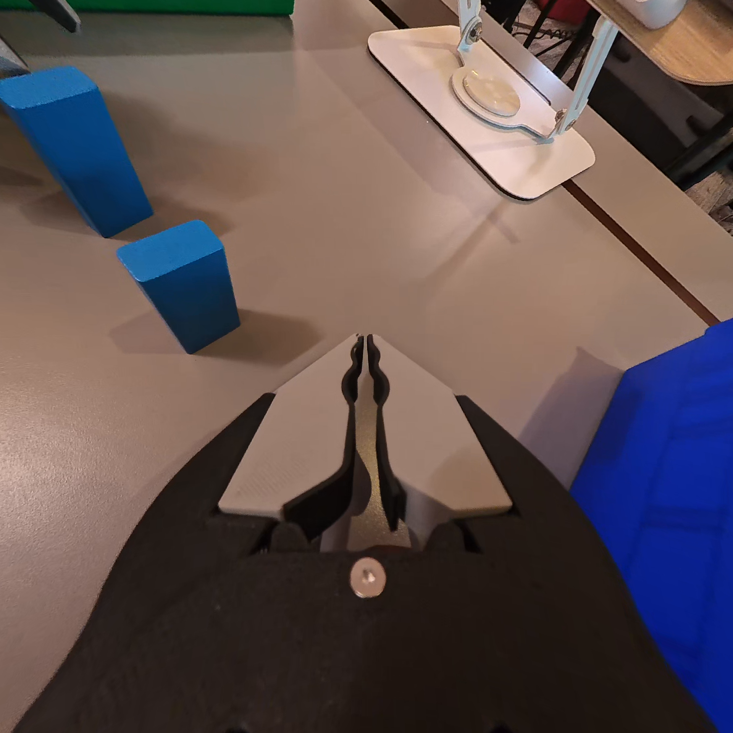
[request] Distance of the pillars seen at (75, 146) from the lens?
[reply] Maybe 0.127 m.
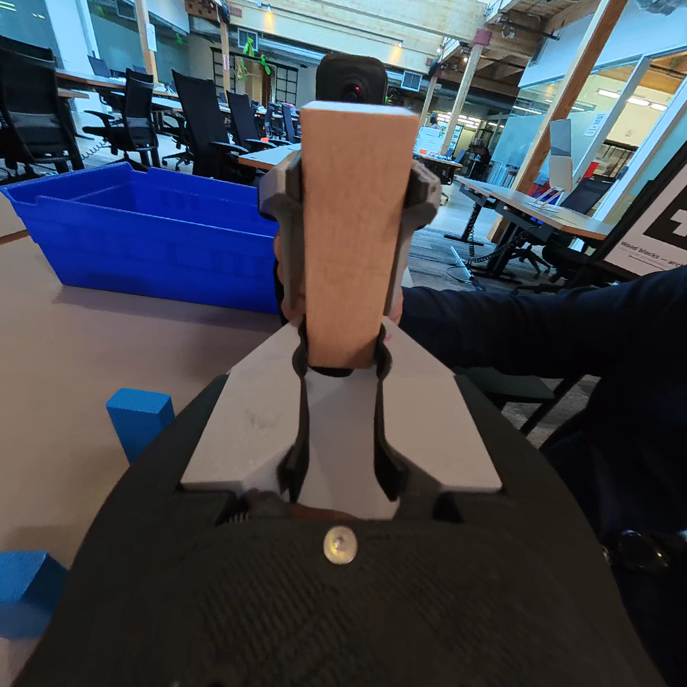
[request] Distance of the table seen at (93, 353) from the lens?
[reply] Maybe 0.264 m.
